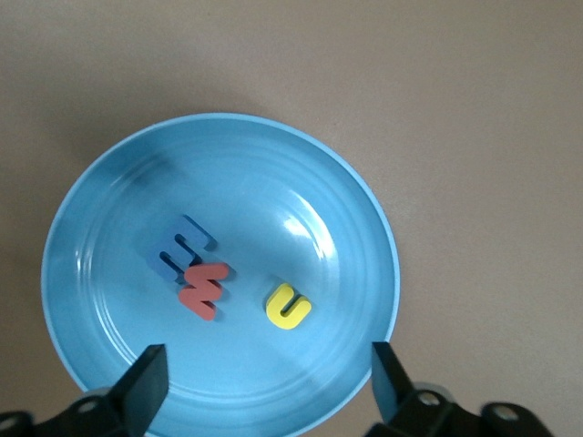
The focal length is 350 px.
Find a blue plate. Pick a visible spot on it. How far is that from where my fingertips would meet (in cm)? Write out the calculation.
Where the fingertips would meet: pixel (270, 348), depth: about 16.4 cm
Blue plate: pixel (364, 208), depth: about 20.0 cm
Forward = object depth - fingertip depth = 20.0 - 16.4 = 3.6 cm
Right of the fingertips: about 5.1 cm
Down from the fingertips: about -6.6 cm
Distance = sqrt(forward^2 + right^2 + down^2) = sqrt(3.6^2 + 5.1^2 + (-6.6)^2) = 9.1 cm
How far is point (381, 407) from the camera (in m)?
0.131
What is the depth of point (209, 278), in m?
0.206
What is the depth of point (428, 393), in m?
0.106
